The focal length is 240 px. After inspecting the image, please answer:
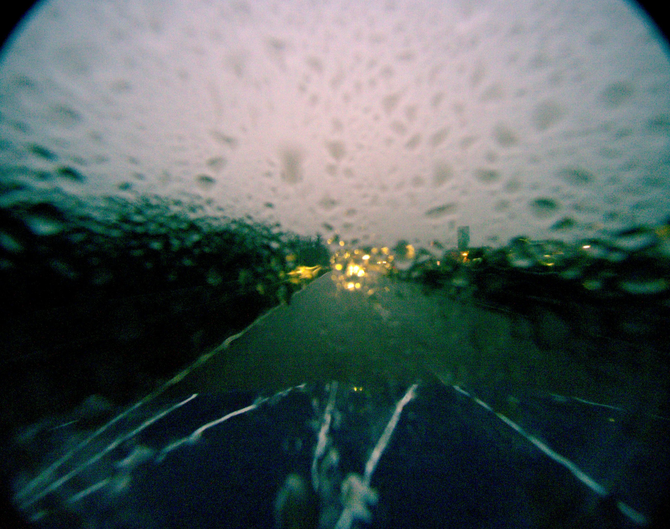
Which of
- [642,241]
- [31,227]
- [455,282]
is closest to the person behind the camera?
[455,282]

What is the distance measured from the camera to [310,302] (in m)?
10.7

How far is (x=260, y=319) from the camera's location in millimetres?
7673

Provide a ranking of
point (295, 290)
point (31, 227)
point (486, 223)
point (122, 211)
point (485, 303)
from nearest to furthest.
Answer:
point (486, 223) < point (485, 303) < point (295, 290) < point (31, 227) < point (122, 211)

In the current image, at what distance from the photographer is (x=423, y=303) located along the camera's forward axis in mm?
9749

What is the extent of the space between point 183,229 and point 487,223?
5545 cm

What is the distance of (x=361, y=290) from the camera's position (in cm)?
1469

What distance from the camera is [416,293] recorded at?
1264cm

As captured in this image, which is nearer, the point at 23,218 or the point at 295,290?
the point at 295,290

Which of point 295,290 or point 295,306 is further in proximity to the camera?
point 295,290

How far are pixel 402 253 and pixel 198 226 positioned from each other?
50033 mm

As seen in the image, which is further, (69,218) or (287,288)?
(69,218)

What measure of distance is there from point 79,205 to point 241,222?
3944cm

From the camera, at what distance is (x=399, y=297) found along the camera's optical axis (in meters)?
11.3

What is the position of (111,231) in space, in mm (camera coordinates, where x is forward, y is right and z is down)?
(49391, -47146, -7453)

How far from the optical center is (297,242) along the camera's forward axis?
27098mm

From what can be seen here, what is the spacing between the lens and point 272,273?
7377cm

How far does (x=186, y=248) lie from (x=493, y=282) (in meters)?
52.3

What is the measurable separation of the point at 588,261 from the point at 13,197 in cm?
9186

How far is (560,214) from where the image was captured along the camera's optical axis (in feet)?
6.95

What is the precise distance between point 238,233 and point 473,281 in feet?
190

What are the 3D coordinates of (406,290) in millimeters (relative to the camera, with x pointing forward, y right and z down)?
(13971, 4170, 1417)

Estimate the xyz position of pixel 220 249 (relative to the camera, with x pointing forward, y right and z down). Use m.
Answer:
(55.77, -27.40, -4.09)
